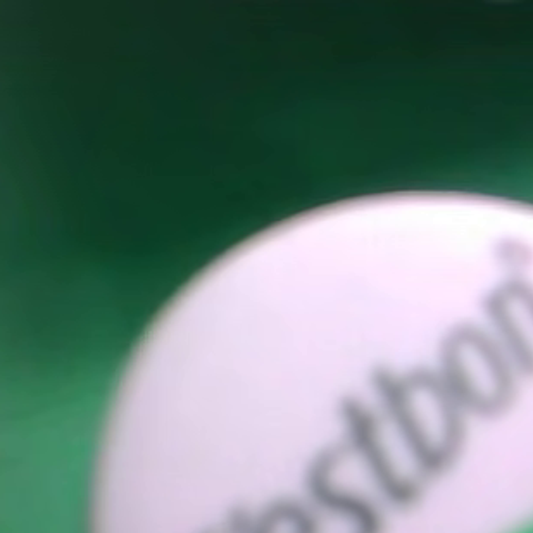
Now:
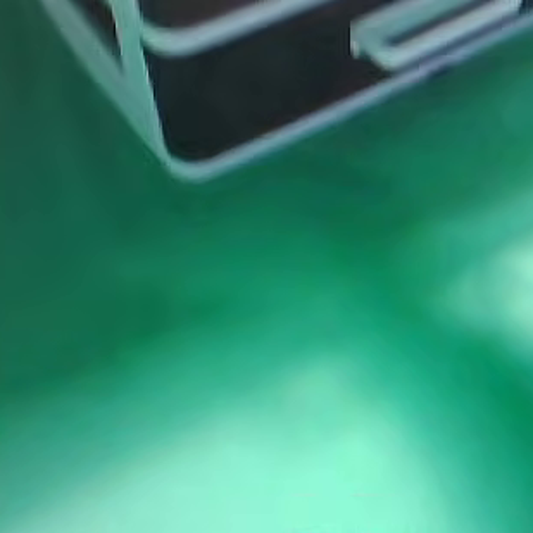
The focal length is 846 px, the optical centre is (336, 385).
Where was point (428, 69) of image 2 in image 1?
out of view
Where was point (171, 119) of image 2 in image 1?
out of view
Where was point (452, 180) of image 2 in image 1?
out of view
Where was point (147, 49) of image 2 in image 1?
out of view
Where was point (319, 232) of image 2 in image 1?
out of view
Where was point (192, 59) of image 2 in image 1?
out of view
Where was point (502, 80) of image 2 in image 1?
out of view
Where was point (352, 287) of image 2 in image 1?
out of view
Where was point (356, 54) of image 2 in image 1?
out of view
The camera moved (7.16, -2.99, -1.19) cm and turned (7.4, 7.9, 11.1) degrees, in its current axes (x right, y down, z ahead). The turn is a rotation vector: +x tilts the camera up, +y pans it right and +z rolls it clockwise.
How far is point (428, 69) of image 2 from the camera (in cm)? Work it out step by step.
Match in image 1: out of view, so can't triangulate
Depth by eye ≈ 55.2 cm
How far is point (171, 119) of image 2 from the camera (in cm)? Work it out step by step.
Match in image 1: out of view, so can't triangulate
Depth by eye ≈ 47.4 cm
